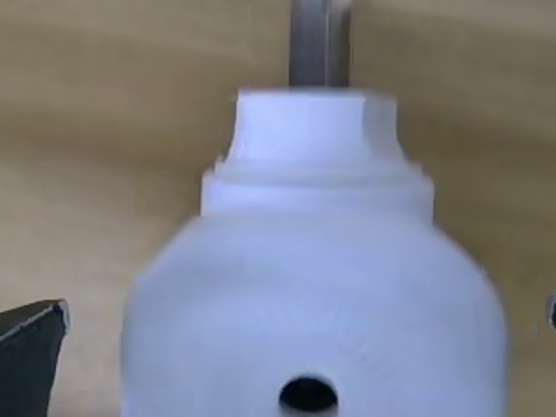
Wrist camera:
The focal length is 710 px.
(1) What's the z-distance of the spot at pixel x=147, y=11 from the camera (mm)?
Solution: 129 millimetres
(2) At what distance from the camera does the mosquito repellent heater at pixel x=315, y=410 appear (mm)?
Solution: 92 millimetres
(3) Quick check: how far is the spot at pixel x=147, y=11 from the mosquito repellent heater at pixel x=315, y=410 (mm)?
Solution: 78 millimetres
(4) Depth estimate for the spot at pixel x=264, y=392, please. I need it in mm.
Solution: 90 millimetres
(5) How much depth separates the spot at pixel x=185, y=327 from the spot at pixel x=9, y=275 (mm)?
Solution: 43 millimetres
